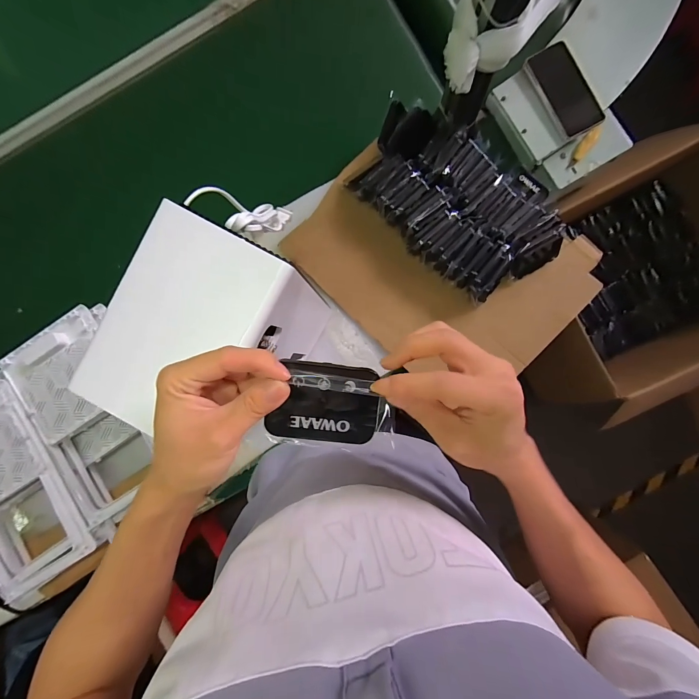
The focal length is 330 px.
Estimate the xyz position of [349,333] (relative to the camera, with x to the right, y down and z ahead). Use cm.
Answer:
(0.0, -3.2, 64.0)

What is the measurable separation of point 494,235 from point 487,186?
8.8cm

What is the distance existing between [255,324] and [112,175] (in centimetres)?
78.1

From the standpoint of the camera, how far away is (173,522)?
0.263 meters

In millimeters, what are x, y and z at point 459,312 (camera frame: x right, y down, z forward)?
(206, -70, 617)

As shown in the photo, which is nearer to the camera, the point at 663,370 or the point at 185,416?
the point at 185,416

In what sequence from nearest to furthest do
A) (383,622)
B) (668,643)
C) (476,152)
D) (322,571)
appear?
(383,622)
(322,571)
(668,643)
(476,152)

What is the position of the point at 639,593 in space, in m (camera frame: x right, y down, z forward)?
(0.260, 0.219, 0.295)

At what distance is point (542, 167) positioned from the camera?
0.620 meters

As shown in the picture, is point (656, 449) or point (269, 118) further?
point (656, 449)

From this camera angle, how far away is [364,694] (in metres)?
0.147

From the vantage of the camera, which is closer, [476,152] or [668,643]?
[668,643]

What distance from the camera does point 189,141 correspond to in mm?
818

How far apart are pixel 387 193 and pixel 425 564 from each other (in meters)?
0.547

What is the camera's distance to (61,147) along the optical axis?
0.692m

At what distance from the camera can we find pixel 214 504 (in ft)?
2.148

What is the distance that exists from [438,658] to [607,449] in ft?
5.068

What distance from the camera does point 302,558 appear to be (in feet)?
0.761

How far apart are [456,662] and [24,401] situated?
2.581ft

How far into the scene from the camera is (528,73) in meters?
0.600

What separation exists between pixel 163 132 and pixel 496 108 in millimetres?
735

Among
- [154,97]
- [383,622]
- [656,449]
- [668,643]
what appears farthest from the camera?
[656,449]

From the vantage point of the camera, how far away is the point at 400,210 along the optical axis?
0.578m
